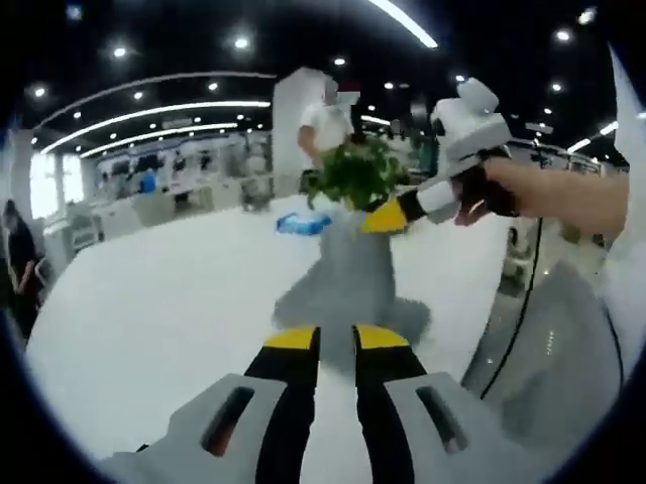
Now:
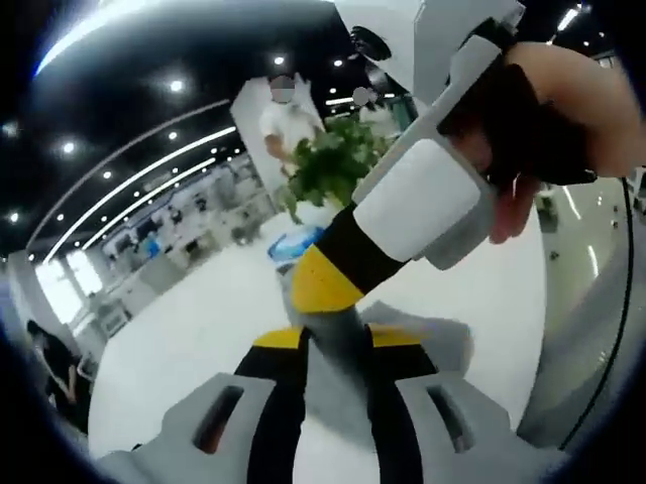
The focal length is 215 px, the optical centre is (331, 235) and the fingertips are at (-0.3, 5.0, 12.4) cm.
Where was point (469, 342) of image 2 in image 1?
[429, 320]
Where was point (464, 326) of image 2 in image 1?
[426, 308]
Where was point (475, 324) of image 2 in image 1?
[436, 304]
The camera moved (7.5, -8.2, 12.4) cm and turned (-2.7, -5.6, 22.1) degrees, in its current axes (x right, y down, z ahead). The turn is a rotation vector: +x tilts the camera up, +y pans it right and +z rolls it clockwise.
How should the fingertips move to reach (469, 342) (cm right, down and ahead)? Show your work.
Match in image 1: (429, 320)
Lens distortion: too large to triangulate
Depth ≈ 19.0 cm
Right of the camera ≈ 16.3 cm
Down from the camera ≈ 12.6 cm
From the fingertips = (right, down, depth) − fingertips = (16.3, 12.6, 19.0) − (-0.3, 5.0, 12.4) = (16.6, 7.6, 6.6) cm
Is that point where the fingertips would close? no
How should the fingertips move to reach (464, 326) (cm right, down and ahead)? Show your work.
Match in image 1: (426, 308)
Lens distortion: too large to triangulate
Depth ≈ 21.3 cm
Right of the camera ≈ 16.7 cm
Down from the camera ≈ 11.4 cm
From the fingertips = (right, down, depth) − fingertips = (16.7, 11.4, 21.3) − (-0.3, 5.0, 12.4) = (17.0, 6.4, 8.9) cm
Is that point where the fingertips would close? no
